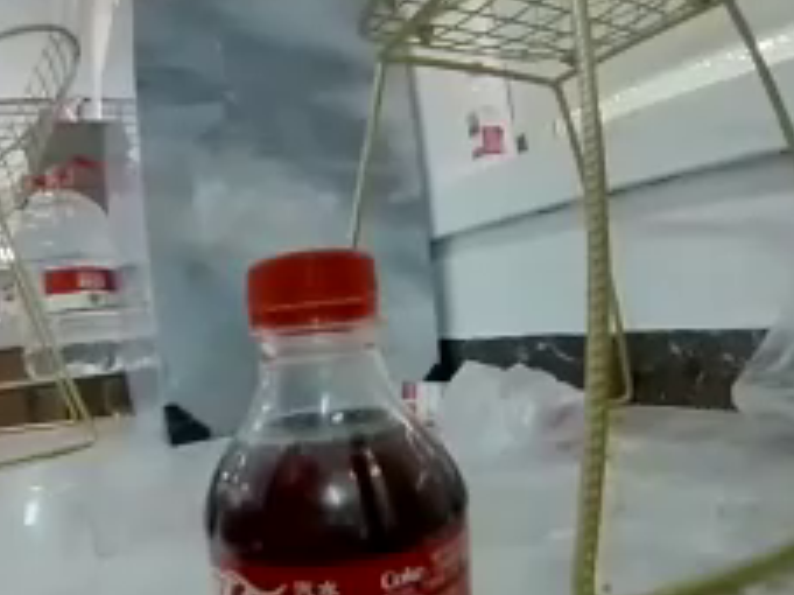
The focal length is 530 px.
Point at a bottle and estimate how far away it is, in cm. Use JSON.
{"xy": [337, 502], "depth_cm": 9.8}
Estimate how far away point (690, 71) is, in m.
0.675
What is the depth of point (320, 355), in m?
0.110
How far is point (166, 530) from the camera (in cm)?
41.8
